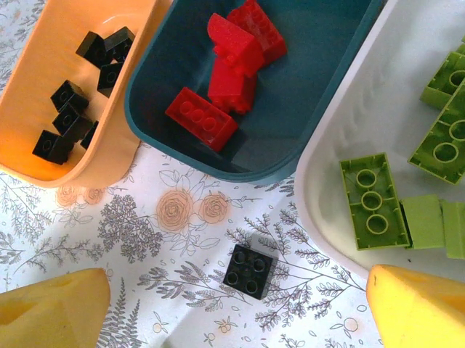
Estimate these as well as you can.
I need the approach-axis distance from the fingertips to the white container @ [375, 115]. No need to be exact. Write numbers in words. Fifteen centimetres
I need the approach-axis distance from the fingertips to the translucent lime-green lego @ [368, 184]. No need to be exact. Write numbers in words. Eleven centimetres
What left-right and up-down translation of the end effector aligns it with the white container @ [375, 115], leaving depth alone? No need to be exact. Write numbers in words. Right by eleven centimetres and up by two centimetres
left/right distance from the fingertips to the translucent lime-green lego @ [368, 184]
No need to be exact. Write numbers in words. Right by nine centimetres
